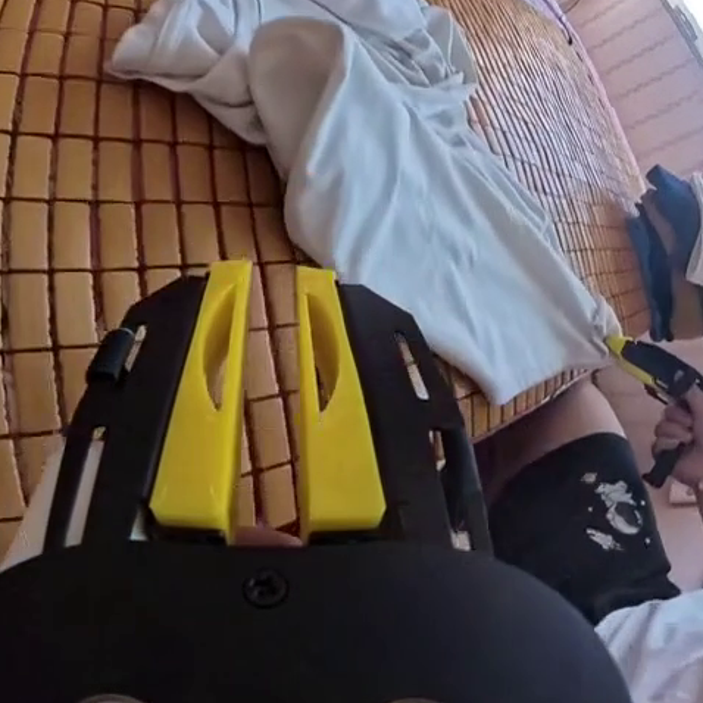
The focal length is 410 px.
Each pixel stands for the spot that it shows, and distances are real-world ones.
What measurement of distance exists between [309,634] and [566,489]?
1.578ft

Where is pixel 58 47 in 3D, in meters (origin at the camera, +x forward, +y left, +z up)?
(0.166, 0.180, 0.183)

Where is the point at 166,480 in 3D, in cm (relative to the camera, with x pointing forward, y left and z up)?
(6.7, 3.1, -2.4)

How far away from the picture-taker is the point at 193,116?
22.4cm

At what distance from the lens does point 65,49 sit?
170 millimetres

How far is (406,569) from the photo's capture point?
0.058 metres

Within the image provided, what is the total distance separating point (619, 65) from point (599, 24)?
0.223m

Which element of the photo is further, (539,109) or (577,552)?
(539,109)

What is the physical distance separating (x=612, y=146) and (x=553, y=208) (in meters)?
0.596

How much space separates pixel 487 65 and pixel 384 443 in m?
0.639

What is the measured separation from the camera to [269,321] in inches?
9.71

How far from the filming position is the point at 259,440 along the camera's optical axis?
9.30 inches

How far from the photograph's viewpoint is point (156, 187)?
20.8cm

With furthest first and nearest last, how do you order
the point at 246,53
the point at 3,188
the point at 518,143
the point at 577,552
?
the point at 518,143, the point at 577,552, the point at 246,53, the point at 3,188

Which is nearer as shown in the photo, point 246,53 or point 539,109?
point 246,53

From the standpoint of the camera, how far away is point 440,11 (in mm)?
393

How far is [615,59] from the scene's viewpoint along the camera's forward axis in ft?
4.306

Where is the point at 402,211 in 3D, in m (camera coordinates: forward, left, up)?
(0.285, -0.038, 0.098)

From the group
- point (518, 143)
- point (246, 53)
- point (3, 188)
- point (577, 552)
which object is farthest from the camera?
point (518, 143)

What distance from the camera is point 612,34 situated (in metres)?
1.275

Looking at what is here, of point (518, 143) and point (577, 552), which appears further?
point (518, 143)

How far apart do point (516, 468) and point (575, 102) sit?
0.775 meters

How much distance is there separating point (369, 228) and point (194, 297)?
185 mm
